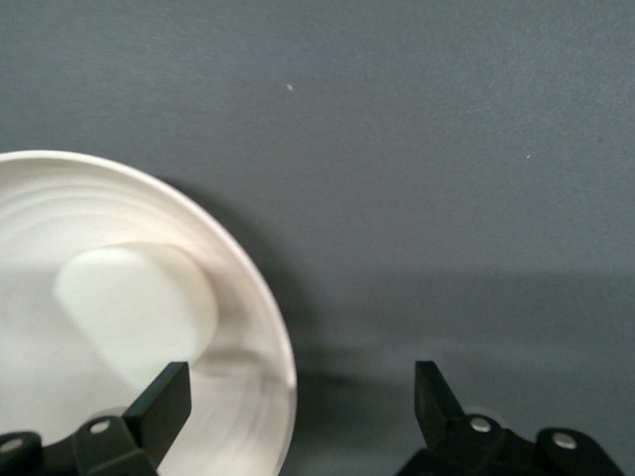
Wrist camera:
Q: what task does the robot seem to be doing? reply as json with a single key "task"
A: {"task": "probably picking up or placing the smooth white item in the dish"}
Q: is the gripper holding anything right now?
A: no, the jaws are open with nothing held between them.
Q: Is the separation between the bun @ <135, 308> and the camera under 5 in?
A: no
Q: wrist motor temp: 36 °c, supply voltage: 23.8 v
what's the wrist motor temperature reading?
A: 36 °c
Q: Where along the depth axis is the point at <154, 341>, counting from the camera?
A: 7.1 in
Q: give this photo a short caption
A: gripper over a pale round dish
